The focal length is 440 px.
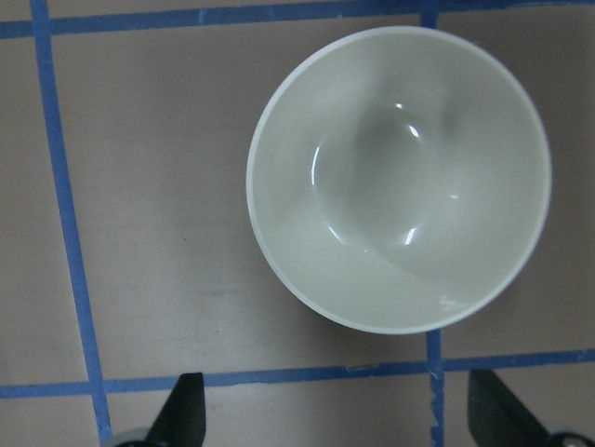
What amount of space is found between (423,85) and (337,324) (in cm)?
16.8

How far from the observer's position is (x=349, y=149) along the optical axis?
27.9 centimetres

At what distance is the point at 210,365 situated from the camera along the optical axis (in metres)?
0.314

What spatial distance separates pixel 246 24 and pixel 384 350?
23.7cm

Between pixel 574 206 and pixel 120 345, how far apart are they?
12.89 inches

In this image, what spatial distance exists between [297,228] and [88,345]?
175 mm

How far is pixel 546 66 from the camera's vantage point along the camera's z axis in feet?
0.881

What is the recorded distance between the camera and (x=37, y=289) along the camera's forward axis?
29.9cm

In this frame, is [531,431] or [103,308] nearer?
[531,431]

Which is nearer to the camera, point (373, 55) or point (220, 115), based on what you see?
point (373, 55)

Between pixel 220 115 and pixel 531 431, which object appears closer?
pixel 531 431

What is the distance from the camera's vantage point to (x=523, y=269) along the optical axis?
11.85 inches

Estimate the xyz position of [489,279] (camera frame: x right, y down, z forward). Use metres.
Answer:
(0.106, 0.033, 0.249)

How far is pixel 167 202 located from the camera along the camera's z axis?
0.939ft

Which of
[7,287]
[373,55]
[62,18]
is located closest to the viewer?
[373,55]

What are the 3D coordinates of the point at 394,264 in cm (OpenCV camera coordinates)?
(5.9, 2.8, 28.9)

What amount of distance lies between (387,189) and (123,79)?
7.08 inches

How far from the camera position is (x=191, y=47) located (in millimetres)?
264

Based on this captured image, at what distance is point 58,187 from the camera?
0.927 ft

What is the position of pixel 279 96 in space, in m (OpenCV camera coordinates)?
(-0.013, -0.064, 0.220)

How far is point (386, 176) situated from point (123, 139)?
0.558 ft

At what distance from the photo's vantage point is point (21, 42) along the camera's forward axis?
10.28 inches

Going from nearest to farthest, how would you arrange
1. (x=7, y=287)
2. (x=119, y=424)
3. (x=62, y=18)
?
(x=62, y=18), (x=7, y=287), (x=119, y=424)
